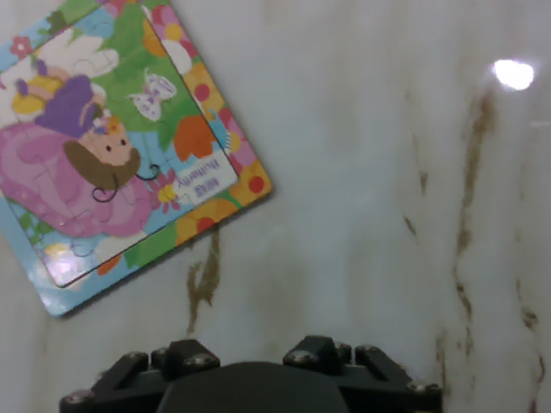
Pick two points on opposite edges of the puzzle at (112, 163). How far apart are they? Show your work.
Actual size ≈ 14.4 cm
Edge pixels: (34, 26), (163, 253)
Size in the image = √((163 - 34)² + (253 - 26)²) = 261 px
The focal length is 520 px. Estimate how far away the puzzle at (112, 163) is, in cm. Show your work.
Distance = focal length · actual size / size in the image = 520 · 14.4 / 261 = 28.7 cm
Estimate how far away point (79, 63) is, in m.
0.28
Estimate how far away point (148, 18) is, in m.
0.28
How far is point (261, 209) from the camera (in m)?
0.28
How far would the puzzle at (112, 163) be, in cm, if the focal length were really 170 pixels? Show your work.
Distance = focal length · actual size / size in the image = 170 · 14.4 / 261 = 9.4 cm
